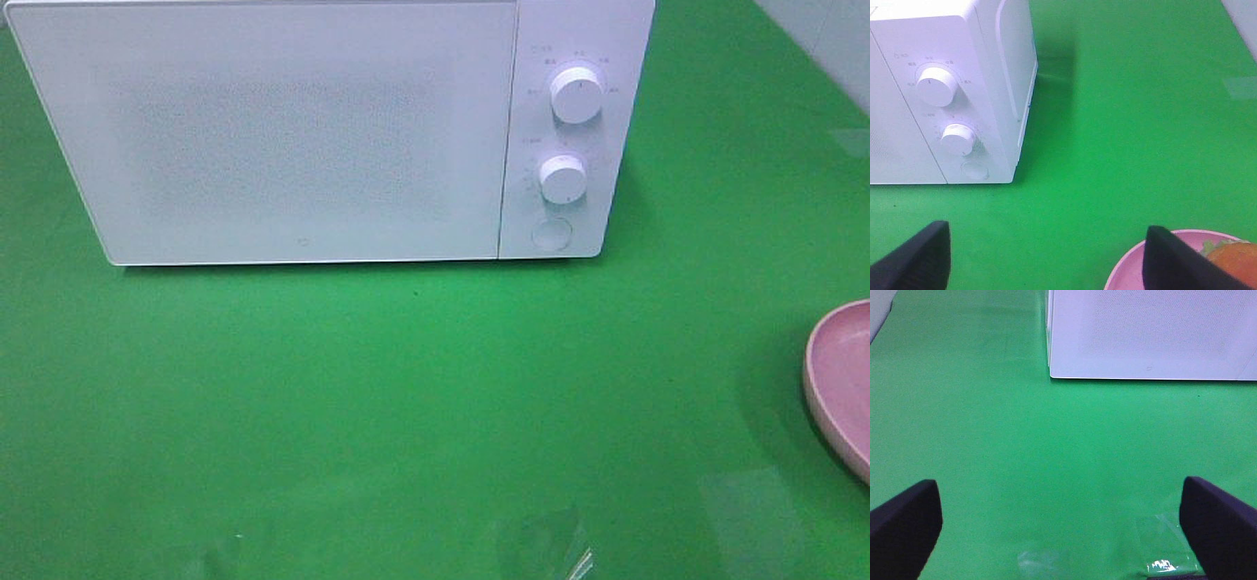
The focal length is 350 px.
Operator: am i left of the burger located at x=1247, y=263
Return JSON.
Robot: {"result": true}
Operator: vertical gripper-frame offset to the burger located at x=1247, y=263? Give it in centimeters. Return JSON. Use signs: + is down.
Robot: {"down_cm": 10.3}
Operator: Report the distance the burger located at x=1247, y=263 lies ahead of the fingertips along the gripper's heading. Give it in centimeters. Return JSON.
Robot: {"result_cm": 12.2}
